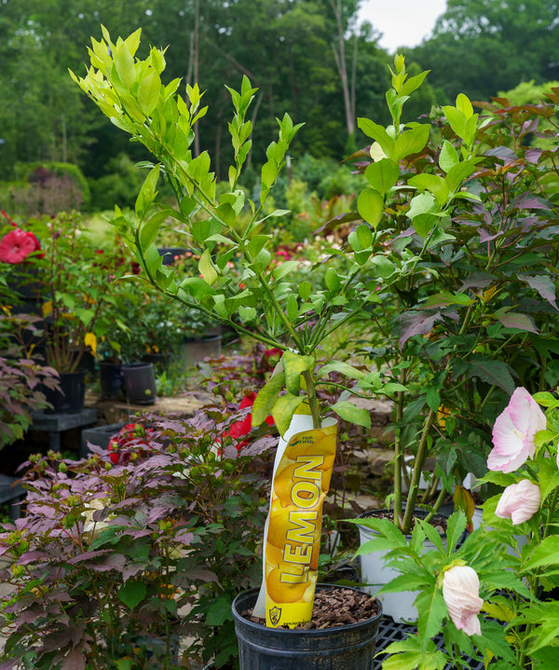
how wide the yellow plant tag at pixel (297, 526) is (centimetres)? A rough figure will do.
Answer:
Roughly 8 cm.
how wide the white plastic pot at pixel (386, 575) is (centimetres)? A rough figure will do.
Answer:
Roughly 23 cm.
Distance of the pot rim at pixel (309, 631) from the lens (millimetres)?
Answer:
Roughly 1463 mm.
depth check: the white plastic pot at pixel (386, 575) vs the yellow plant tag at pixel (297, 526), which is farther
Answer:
The white plastic pot.
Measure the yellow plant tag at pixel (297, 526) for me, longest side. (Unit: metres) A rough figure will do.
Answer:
Roughly 0.31 m.
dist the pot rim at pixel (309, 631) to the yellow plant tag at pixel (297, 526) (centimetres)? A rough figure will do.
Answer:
Roughly 16 cm.
